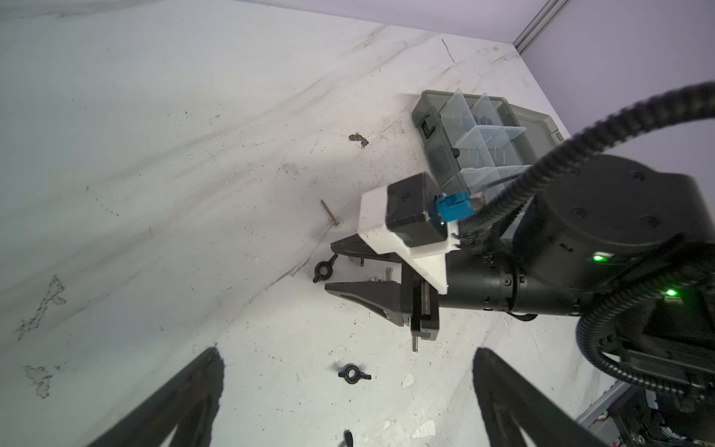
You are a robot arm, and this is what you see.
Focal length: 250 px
The real-world distance between the surface at (384, 18) and the surface at (96, 74) is approximately 51.6 cm.
In this image, the depth of the surface at (96, 74) is roughly 29.9 cm.
Between the surface at (384, 18) and the surface at (415, 192), the lens is nearest to the surface at (415, 192).
The distance from the surface at (54, 119) to the surface at (110, 241) is 14.6 cm.
Relative to the camera, the surface at (54, 119) sits at a depth of 26.7 cm.
From the lens, the surface at (137, 253) is about 24.6 cm away.
Seen from the camera, the surface at (110, 241) lies at a depth of 24.3 cm.
